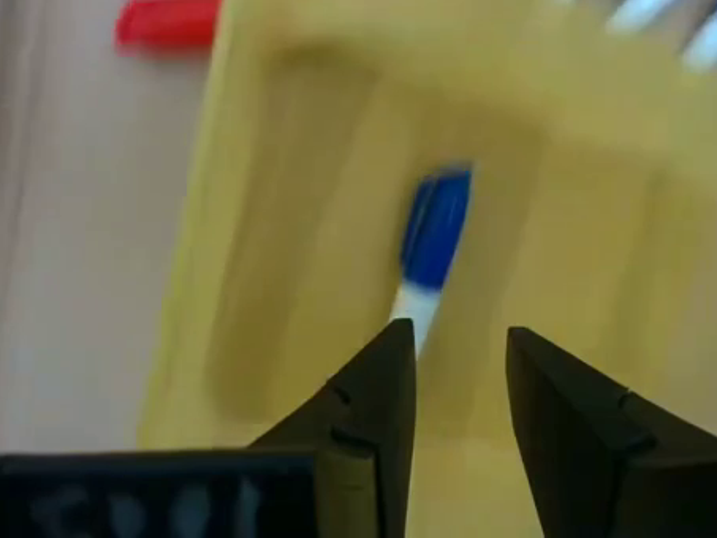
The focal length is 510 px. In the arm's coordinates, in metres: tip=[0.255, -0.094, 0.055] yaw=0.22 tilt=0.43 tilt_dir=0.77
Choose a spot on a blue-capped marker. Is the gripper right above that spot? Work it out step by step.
Blue-capped marker: at (437, 214)
Spot straight below the gripper: (400, 306)
Gap right in the picture ≈ 0.010 m
Gap up in the picture ≈ 0.026 m
Picture right, in the arm's axes = (cos(yaw), sin(yaw)) = (cos(0.22), sin(0.22)) = (0.976, 0.218)
Picture up, in the arm's axes = (-sin(yaw), cos(yaw)) = (-0.218, 0.976)
Move = gap right * picture right + gap up * picture up = 0.010 * (0.976, 0.218) + 0.026 * (-0.218, 0.976) = (0.004, 0.028) m
Goal = tip + move = (0.255, -0.094) + (0.004, 0.028) = (0.259, -0.066) m
Length of the move = sqrt(0.004^2 + 0.028^2) = 0.028 m
Lined up (within 0.02 m)? 0.028 >= 0.02, so no
